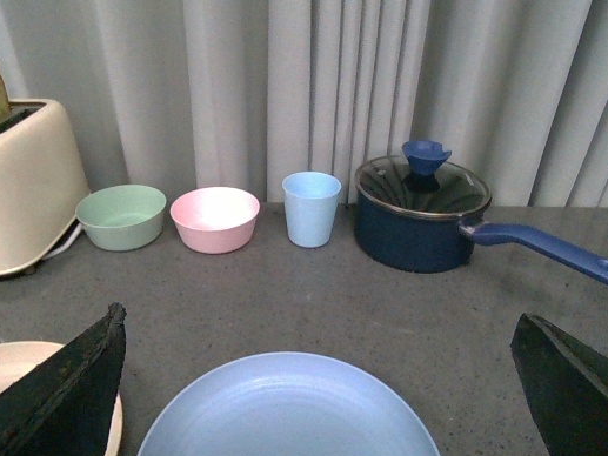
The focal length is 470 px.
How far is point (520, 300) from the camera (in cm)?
53.4
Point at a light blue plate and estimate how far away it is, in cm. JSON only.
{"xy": [288, 428], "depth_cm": 38.7}
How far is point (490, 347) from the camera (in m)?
0.47
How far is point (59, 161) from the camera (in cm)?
61.0
